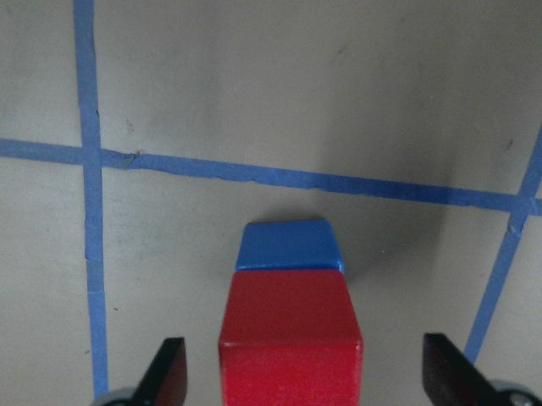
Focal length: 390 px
Image vertical correction to aim the jaws at the blue block seen at (292, 244) = up
the blue block seen at (292, 244) forward separation from the jaw tips along the tool axis (centimeters) = 3.8
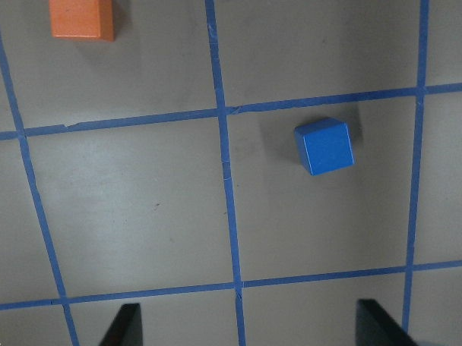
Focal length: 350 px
Image vertical correction to aim the jaws at the blue block = up
the blue block forward separation from the jaw tips along the tool axis (centimeters) = 23.3
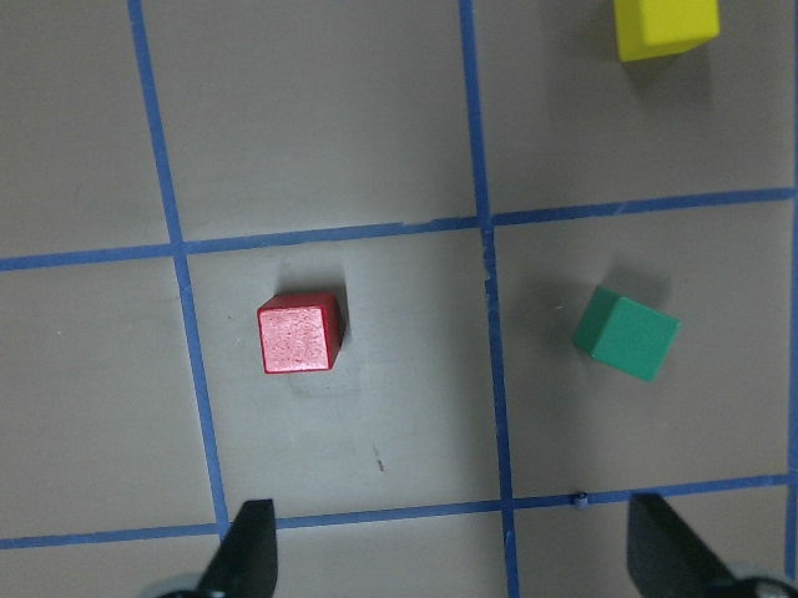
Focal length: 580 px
Image vertical correction to aim the jaws at the red block = up
the red block forward separation from the jaw tips along the tool axis (centimeters) = 24.9
